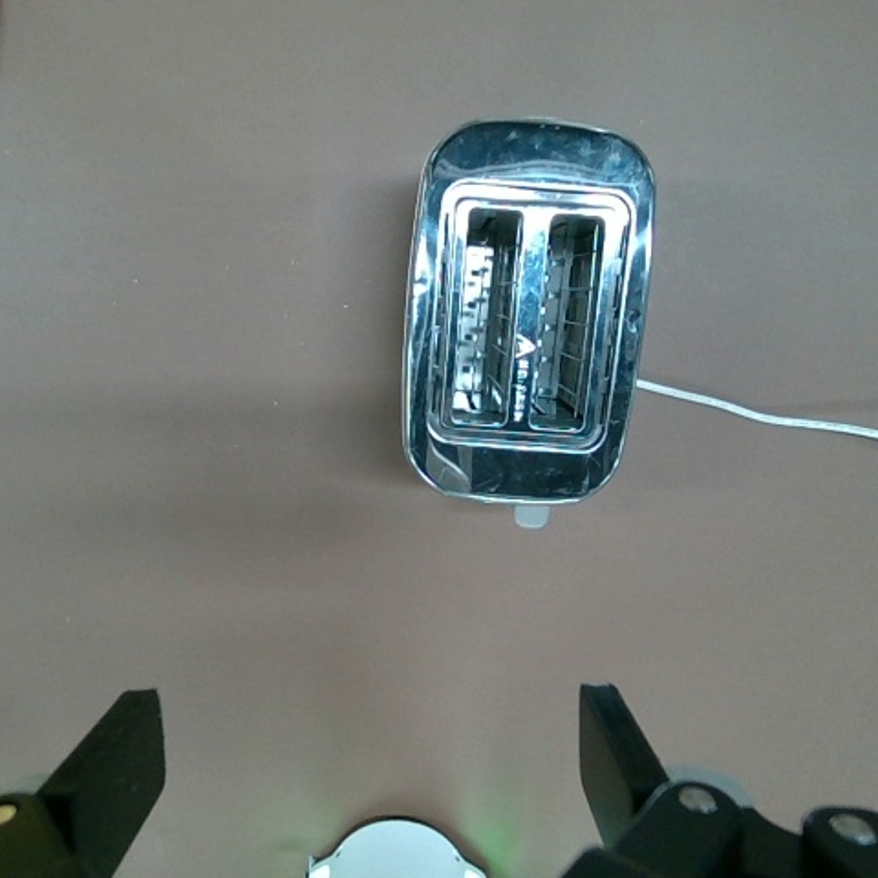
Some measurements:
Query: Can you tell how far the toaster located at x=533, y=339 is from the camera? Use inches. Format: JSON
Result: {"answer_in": 18.3}
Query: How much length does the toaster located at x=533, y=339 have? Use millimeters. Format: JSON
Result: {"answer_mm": 246}
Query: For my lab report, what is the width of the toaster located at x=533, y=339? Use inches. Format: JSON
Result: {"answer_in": 6.1}
